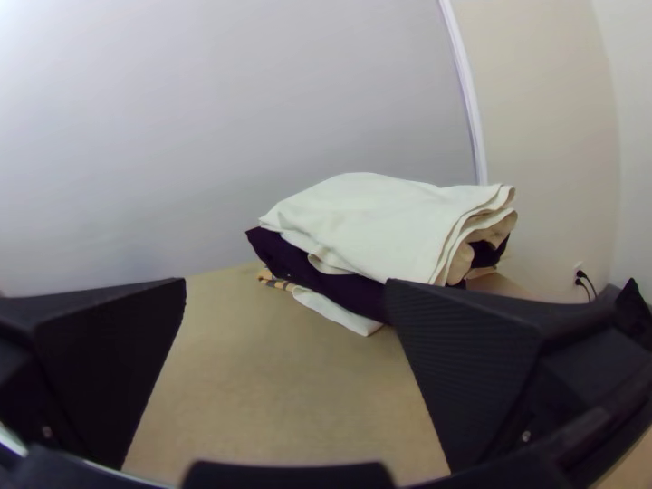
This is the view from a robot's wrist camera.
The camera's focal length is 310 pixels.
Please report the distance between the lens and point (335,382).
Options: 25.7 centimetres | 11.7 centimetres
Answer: 25.7 centimetres
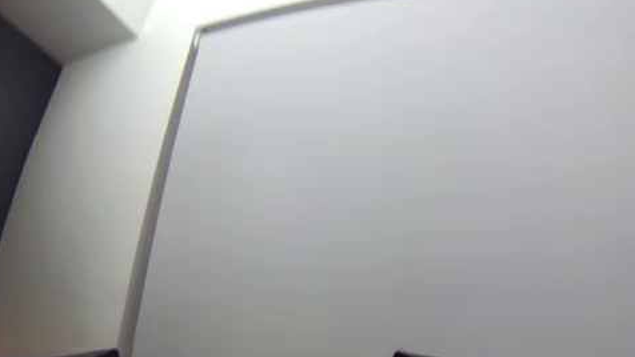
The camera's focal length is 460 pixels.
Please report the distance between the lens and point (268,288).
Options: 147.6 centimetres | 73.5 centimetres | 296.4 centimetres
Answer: 73.5 centimetres
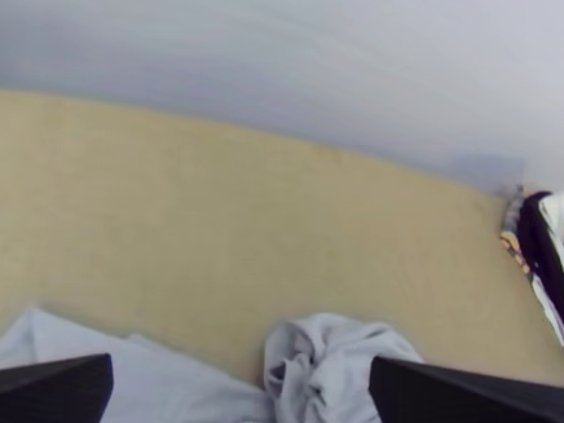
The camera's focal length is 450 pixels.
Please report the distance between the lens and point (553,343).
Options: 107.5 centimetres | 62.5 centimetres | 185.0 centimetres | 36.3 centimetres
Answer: 62.5 centimetres
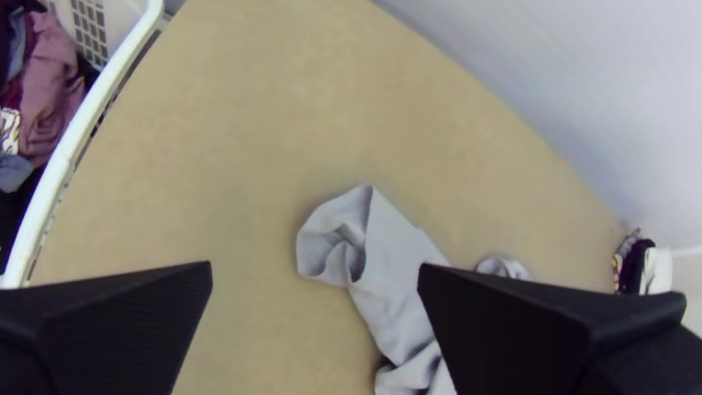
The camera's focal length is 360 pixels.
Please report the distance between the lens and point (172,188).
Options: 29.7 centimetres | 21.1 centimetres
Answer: 29.7 centimetres
